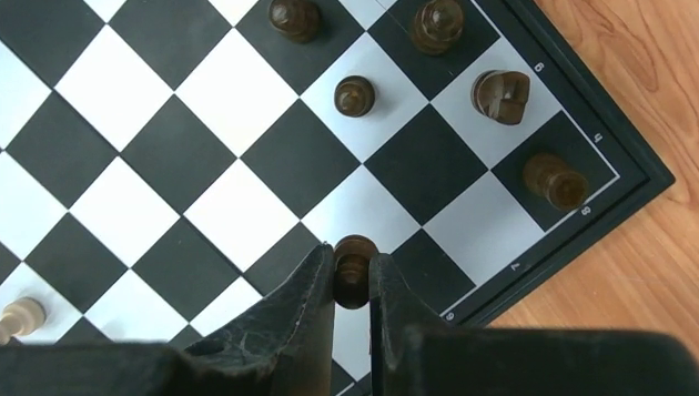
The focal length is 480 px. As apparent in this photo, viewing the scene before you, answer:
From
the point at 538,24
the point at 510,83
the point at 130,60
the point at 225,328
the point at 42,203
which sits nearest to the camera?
the point at 225,328

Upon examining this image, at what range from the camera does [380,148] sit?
0.615 feet

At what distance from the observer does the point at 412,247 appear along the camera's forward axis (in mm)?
197

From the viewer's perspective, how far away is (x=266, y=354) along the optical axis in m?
0.070

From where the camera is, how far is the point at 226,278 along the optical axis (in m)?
0.210

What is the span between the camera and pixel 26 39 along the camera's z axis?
0.632ft

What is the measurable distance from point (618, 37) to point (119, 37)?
19.8cm

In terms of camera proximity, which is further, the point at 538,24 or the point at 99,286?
the point at 99,286

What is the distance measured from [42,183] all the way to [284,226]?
0.106 meters

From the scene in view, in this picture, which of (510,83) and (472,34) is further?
(472,34)

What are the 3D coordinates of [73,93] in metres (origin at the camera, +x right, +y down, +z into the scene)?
(-0.111, -0.042, 0.196)

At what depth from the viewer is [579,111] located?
0.576ft

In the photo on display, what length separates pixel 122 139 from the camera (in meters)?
0.198

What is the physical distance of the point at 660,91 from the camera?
18.9 centimetres

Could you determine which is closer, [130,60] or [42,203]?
[130,60]

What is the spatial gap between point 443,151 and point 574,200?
52 millimetres

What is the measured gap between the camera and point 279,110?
0.188 metres

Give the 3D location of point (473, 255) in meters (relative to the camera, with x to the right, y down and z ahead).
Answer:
(0.051, 0.024, 0.195)

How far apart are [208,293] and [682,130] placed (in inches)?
8.47

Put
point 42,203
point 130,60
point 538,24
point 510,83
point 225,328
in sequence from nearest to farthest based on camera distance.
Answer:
point 225,328 < point 510,83 < point 538,24 < point 130,60 < point 42,203

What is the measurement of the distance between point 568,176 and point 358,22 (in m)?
0.093

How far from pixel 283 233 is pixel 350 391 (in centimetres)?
8.1

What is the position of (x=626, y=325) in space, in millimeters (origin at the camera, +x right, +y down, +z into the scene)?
(131, 60, 217)
